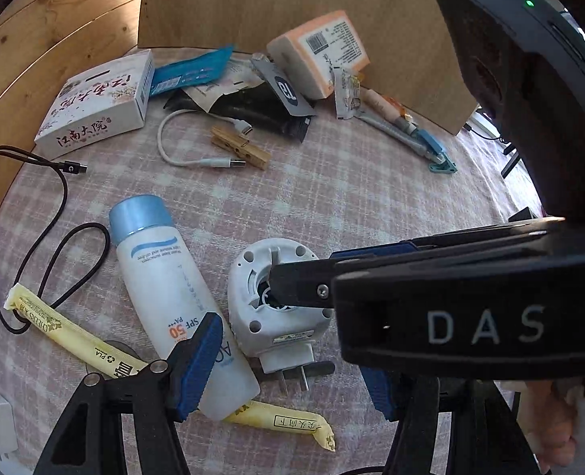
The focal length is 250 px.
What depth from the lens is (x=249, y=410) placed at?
0.366 feet

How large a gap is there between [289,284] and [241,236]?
82mm

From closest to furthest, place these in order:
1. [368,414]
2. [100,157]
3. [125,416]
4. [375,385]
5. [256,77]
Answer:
[375,385] < [125,416] < [368,414] < [100,157] < [256,77]

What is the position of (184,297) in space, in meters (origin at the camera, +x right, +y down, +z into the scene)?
(-0.056, 0.031, 0.116)

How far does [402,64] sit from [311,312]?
1.147 ft

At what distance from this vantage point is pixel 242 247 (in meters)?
0.168

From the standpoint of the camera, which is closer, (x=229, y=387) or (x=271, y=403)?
(x=229, y=387)

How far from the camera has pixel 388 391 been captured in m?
0.064

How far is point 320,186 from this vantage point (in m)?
0.205

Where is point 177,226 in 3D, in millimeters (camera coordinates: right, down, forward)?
(-81, -9, 162)

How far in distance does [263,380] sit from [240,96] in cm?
22.7

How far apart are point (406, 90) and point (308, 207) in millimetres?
271

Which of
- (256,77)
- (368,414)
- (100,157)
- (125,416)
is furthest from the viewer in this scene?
(256,77)

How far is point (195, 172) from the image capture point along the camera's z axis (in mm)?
182

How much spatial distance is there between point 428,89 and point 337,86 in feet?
0.568

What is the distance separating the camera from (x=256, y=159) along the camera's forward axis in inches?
7.42

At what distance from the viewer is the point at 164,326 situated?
0.103 m

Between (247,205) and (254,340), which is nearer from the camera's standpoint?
(254,340)

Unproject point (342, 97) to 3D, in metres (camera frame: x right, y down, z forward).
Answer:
(0.055, -0.155, 0.238)

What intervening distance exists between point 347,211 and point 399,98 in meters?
0.246

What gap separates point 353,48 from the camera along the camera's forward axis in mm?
225

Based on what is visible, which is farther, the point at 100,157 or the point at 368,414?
the point at 100,157

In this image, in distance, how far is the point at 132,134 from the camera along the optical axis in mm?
181
